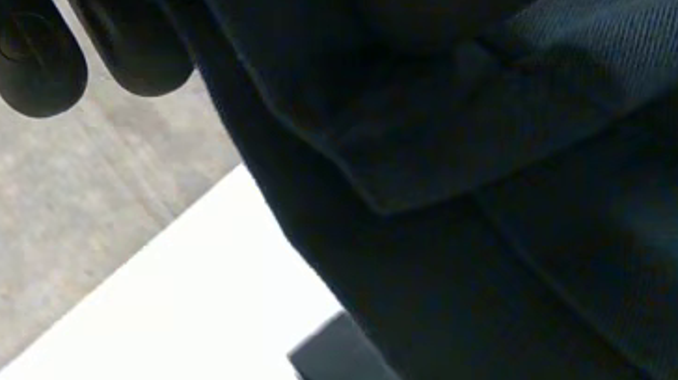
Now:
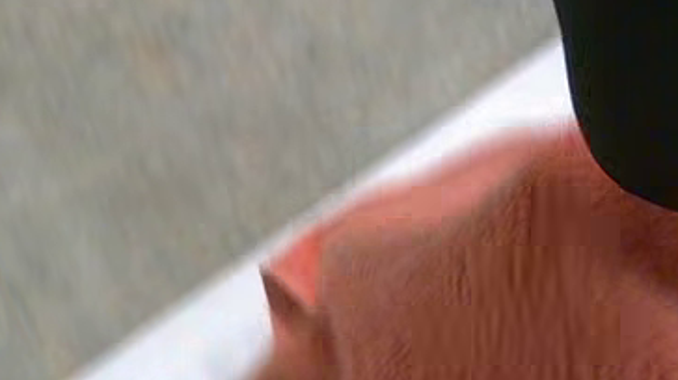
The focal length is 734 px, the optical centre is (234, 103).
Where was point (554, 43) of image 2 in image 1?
[143, 250]
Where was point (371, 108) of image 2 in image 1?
out of view
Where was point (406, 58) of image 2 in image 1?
[9, 283]
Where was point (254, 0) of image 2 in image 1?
out of view
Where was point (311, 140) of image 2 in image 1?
out of view
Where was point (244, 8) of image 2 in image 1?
out of view
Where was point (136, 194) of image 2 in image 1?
out of view
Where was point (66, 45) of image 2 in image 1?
out of view
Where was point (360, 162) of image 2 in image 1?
out of view
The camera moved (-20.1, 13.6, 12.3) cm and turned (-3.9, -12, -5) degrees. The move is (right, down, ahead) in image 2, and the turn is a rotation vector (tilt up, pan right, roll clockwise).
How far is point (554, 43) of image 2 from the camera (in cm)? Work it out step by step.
Same point in image 1: (143, 250)
Lens distortion: small
Without the rotation = (143, 250) rotated by (3.9, 12, 5) degrees = (287, 196)
Parallax in x = 287 - 554 = -267 px
Pixels from centre = 287 - 234 = 53 px
Depth = (focal length · move right - pixels from centre · move ahead) / parallax = (734 · (-20.1) - 53 · 12.3) / (-267) = (-14753.4 - 651.9) / (-267) = -15405.3 / (-267) = 57.7 cm
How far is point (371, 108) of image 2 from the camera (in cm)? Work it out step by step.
Same point in image 1: out of view, so can't triangulate
Estimated depth ≈ 55.3 cm
